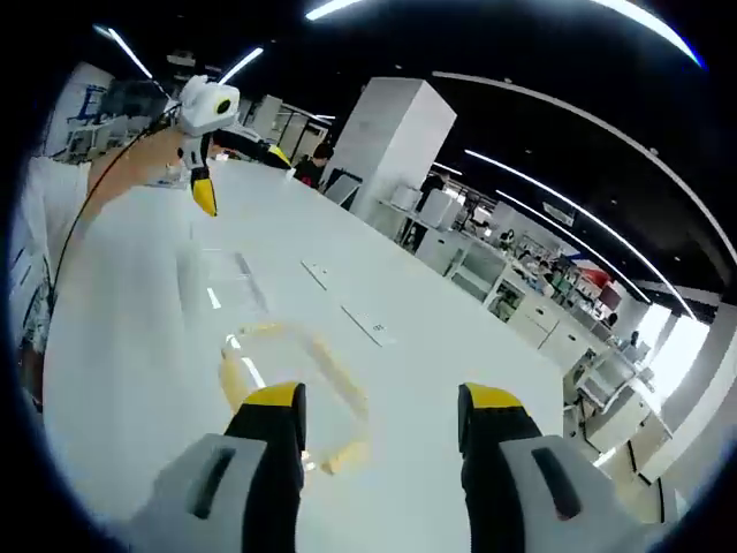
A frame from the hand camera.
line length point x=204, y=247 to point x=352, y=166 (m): 3.1
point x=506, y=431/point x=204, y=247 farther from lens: point x=204, y=247
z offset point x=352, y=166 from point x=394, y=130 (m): 0.4
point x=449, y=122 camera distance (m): 3.2
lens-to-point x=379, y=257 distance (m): 0.9
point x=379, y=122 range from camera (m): 2.9
